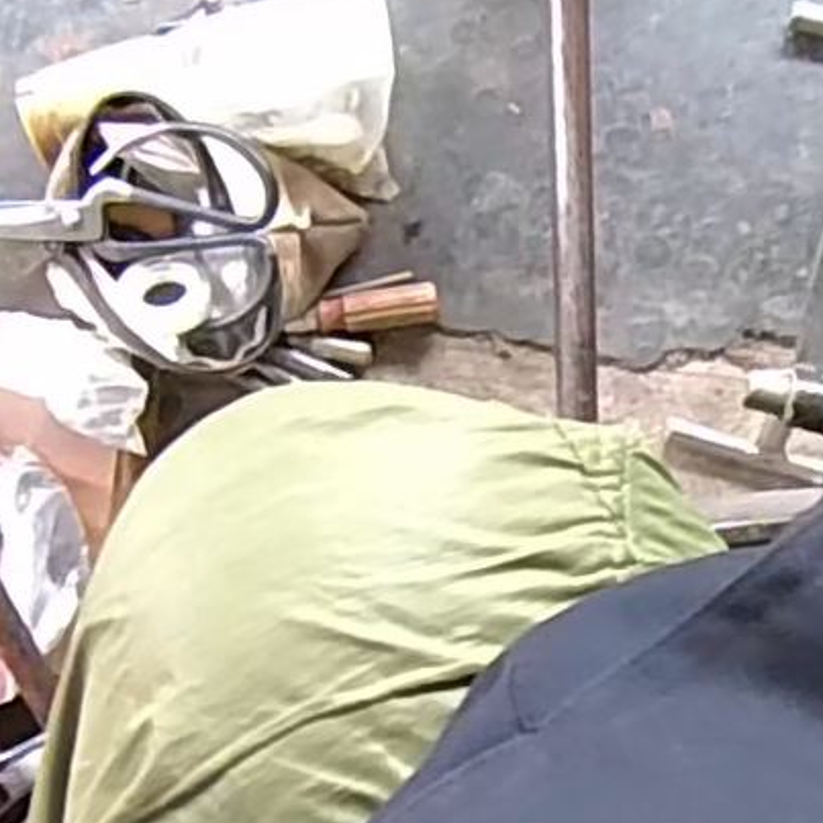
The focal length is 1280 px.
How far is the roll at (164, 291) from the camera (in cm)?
61.9
